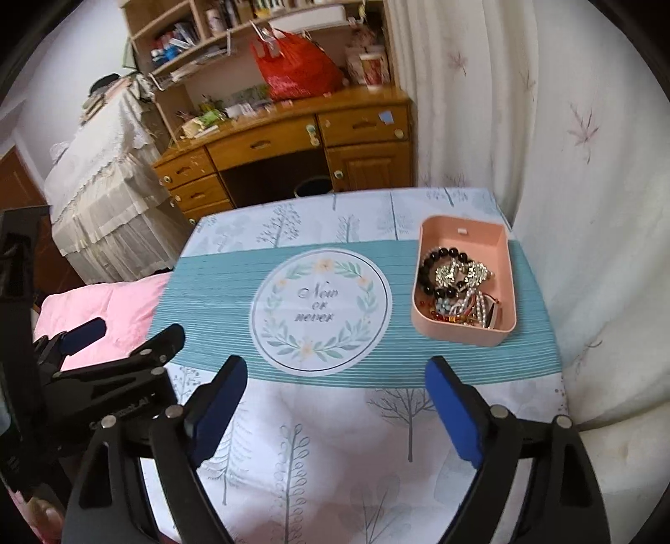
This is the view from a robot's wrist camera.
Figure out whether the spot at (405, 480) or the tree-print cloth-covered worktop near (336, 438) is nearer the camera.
the spot at (405, 480)
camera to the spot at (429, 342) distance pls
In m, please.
0.291 metres
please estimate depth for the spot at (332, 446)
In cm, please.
24.2 centimetres
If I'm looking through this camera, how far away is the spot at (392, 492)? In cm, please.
19.9 centimetres
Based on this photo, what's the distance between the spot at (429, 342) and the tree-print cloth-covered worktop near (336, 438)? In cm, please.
15.6 centimetres
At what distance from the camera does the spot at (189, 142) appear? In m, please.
0.907 metres
